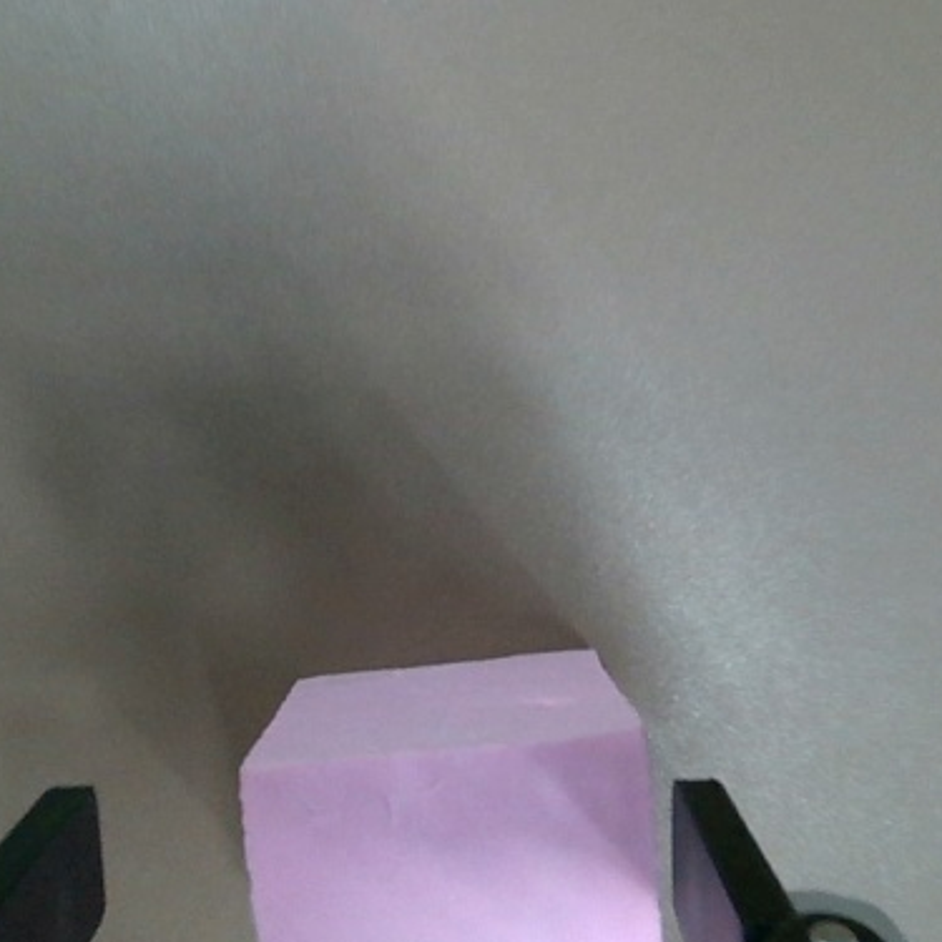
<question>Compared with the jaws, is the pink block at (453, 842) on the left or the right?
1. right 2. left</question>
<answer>1.</answer>
